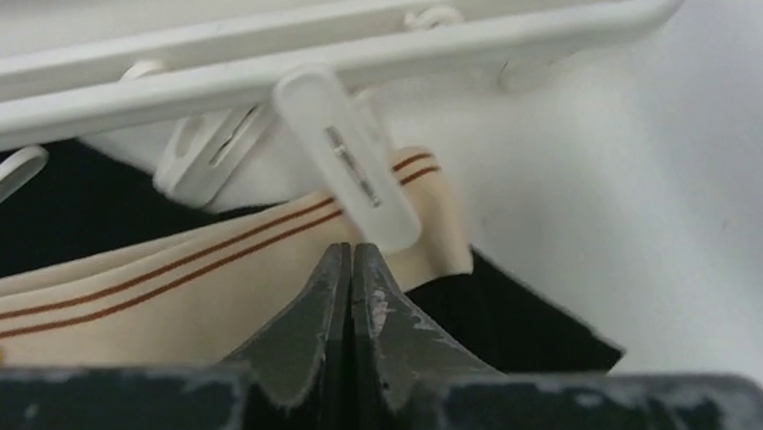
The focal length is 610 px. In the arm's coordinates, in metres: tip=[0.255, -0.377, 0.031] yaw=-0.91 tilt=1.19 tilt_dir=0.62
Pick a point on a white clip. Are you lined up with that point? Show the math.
White clip: pixel (315, 109)
Going straight down, the gripper lands at: (347, 271)
Offset right in the image ≈ -0.010 m
Offset up in the image ≈ 0.029 m
Image right, in the arm's axes = (cos(yaw), sin(yaw)) = (cos(-0.91), sin(-0.91)) = (0.614, -0.790)
Image up, in the arm's axes = (-sin(yaw), cos(yaw)) = (0.790, 0.614)
Move = offset right · image right + offset up · image up = -0.010 · (0.614, -0.790) + 0.029 · (0.790, 0.614) = (0.017, 0.026) m
New position = tip + move = (0.255, -0.377) + (0.017, 0.026) = (0.272, -0.351) m
Length of the move = √(0.017² + 0.026²) = 0.031 m
Lined up (within 0.02 m)? 0.031 ≥ 0.02, so no
